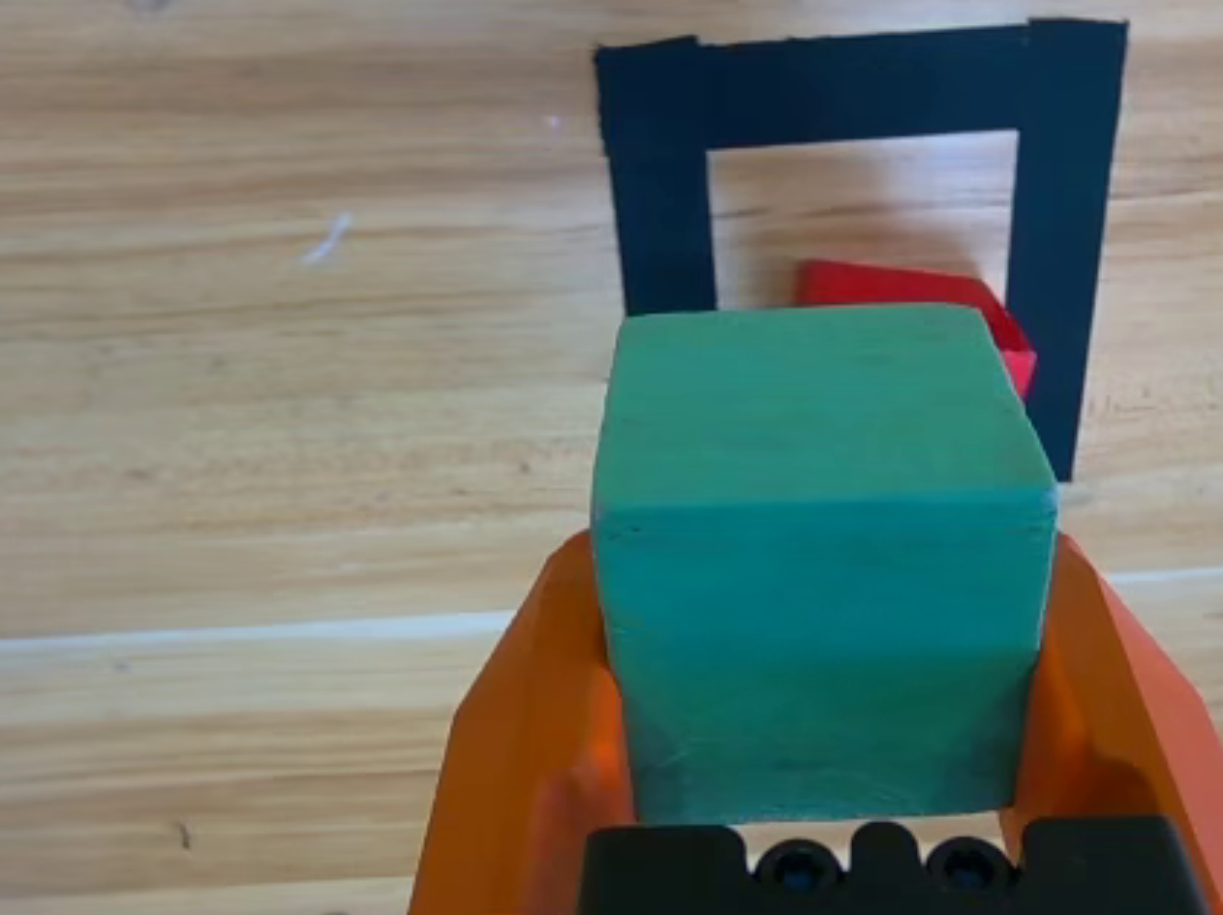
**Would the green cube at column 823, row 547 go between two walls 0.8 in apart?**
no

